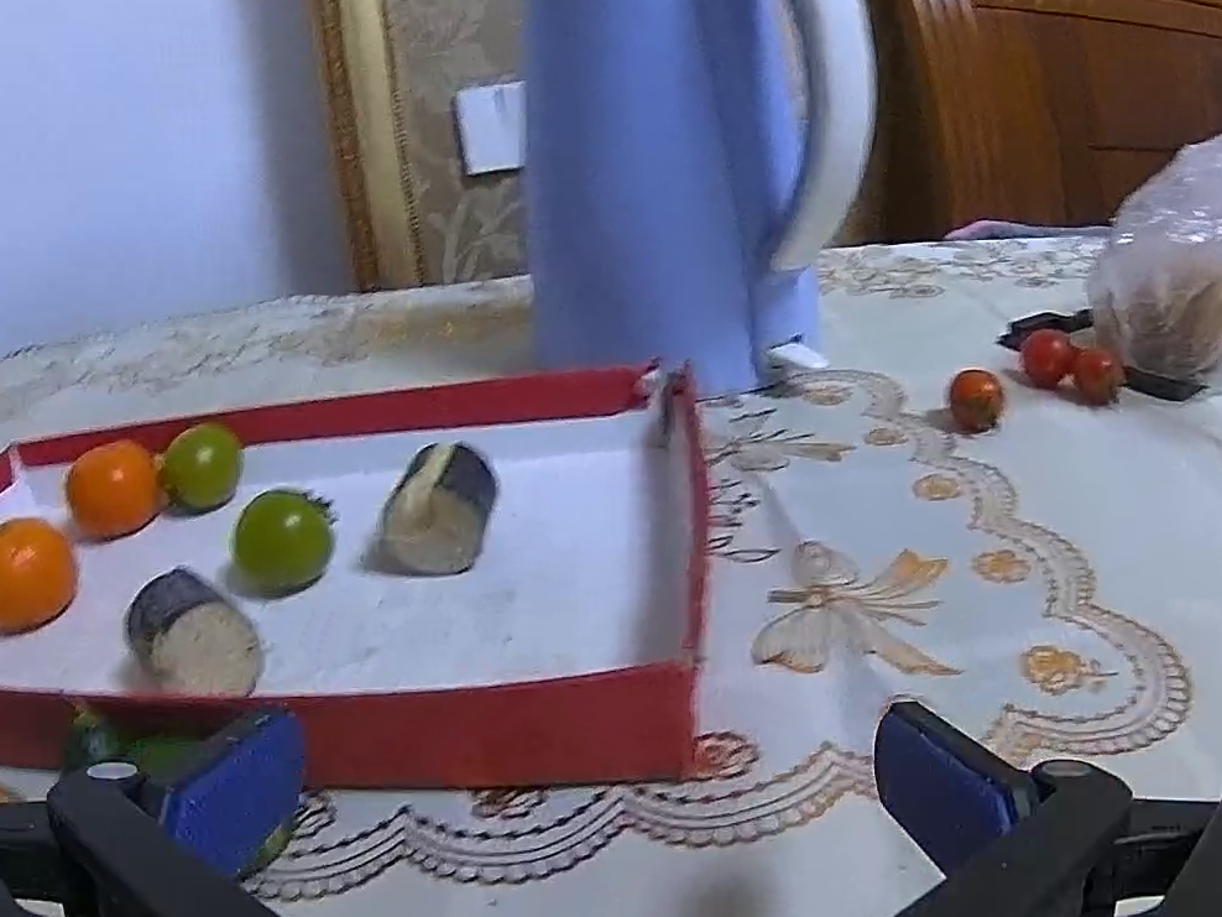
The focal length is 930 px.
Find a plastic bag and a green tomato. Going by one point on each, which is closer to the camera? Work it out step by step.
Plastic bag: at (1195, 272), depth ≈ 33.4 cm
Green tomato: at (281, 546), depth ≈ 29.4 cm
Comparison: 29.4 < 33.4
Closer to the camera: green tomato
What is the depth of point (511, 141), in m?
0.90
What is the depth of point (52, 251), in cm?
91.0
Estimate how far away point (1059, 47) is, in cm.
96.4
